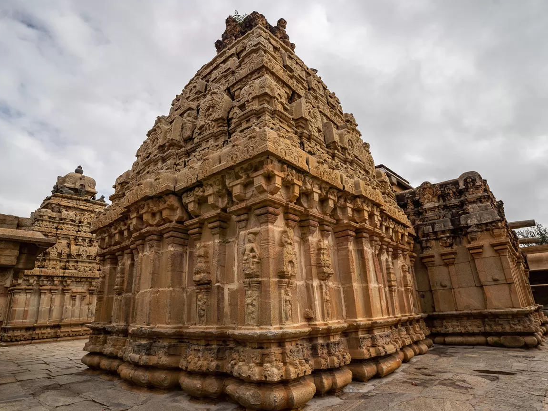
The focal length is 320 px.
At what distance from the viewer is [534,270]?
17.6 metres

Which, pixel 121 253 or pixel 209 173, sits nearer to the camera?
pixel 209 173

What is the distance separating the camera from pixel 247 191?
5.20 metres

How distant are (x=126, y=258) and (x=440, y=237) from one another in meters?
9.71

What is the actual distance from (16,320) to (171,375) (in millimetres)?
14107

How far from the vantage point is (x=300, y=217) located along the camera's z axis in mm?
5670

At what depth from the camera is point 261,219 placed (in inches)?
194

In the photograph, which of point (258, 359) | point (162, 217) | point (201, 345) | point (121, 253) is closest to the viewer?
point (258, 359)

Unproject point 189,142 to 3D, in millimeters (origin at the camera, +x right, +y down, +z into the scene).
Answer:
(-2097, -1555, 7753)

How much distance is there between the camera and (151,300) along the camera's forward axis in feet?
19.2

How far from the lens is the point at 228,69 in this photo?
7.89 metres

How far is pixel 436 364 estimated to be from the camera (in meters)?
6.97

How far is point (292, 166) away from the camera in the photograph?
5317mm

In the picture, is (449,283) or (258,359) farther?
(449,283)

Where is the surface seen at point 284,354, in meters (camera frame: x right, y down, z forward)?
(0.15, 2.05, 4.36)

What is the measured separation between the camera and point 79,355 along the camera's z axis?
1016cm

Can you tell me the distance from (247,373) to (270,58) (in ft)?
20.4

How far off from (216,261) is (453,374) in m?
4.83

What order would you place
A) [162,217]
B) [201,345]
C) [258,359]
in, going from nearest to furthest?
[258,359], [201,345], [162,217]

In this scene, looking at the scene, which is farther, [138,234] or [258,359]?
[138,234]

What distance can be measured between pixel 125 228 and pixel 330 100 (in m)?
6.92

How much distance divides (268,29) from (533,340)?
11.2 m

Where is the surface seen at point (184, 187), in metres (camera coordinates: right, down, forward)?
(-1.74, -0.35, 6.05)
